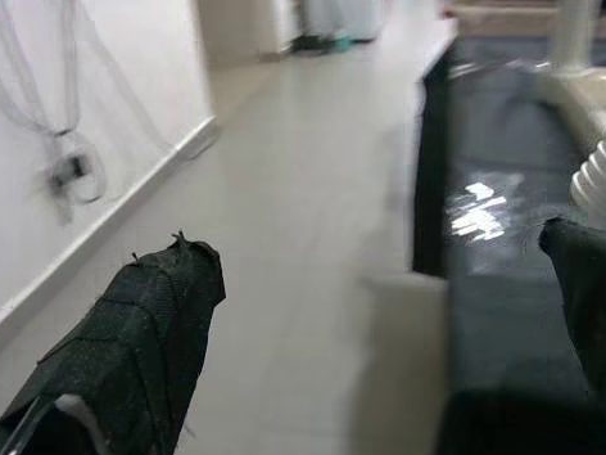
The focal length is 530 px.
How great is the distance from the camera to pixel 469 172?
1.463 feet

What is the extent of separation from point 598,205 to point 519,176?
0.850 feet

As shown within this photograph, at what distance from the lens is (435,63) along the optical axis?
91.7cm

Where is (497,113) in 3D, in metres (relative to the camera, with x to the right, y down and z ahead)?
(0.216, -0.126, 0.557)

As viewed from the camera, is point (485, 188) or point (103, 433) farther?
point (485, 188)

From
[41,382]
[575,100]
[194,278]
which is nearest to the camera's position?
[41,382]

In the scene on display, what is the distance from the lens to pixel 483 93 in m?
0.616

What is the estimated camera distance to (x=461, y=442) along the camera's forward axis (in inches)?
9.23

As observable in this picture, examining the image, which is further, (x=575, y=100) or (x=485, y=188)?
(x=575, y=100)

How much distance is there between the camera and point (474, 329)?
283mm

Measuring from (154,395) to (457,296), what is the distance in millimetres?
261

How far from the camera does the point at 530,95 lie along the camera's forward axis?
59.9cm

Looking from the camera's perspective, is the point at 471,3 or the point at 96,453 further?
the point at 471,3

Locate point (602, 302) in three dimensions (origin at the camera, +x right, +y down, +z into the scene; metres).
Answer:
(0.047, 0.012, 0.079)

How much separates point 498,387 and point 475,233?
0.139 meters

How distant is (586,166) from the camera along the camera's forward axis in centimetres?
19.8

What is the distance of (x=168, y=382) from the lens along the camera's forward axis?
0.080 meters

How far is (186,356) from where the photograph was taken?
8.6cm

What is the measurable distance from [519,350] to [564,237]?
19.8 cm

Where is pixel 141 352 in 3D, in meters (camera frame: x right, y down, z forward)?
(-0.021, 0.017, 0.072)

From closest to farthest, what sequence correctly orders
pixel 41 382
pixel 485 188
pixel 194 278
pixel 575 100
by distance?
pixel 41 382 → pixel 194 278 → pixel 485 188 → pixel 575 100
